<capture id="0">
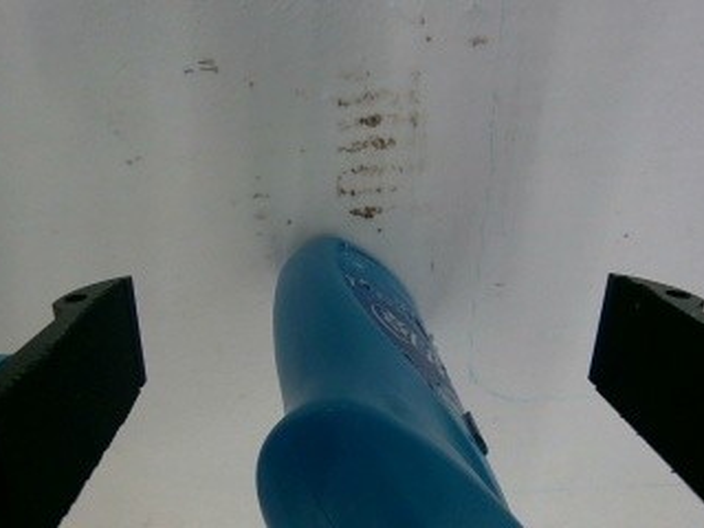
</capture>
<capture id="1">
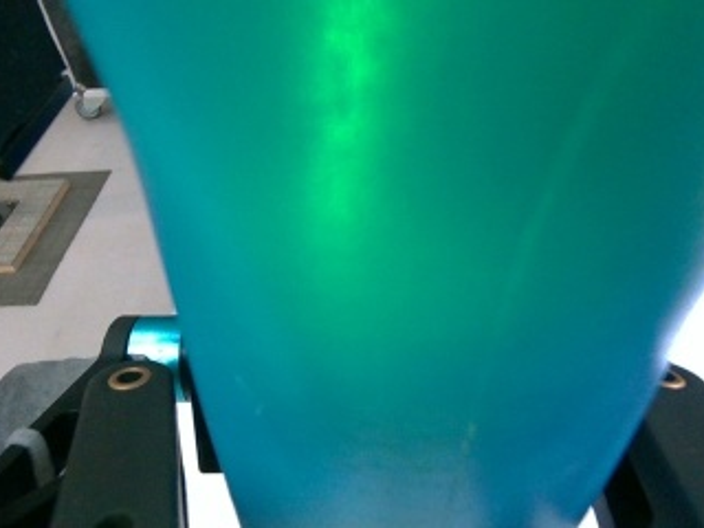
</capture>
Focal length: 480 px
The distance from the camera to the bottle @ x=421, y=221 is 41 mm.
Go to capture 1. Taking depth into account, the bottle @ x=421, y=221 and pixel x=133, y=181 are 1643 mm apart.
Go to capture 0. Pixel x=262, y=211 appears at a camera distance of 243 mm.
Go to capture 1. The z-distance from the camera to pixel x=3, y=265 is 1189 mm.
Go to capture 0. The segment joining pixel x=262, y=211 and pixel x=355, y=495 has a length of 164 mm.
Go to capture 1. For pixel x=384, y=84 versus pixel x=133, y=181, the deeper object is pixel x=133, y=181.
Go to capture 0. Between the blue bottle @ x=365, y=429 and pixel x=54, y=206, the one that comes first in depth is the blue bottle @ x=365, y=429.
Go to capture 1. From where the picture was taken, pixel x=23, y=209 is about 1354 mm away.
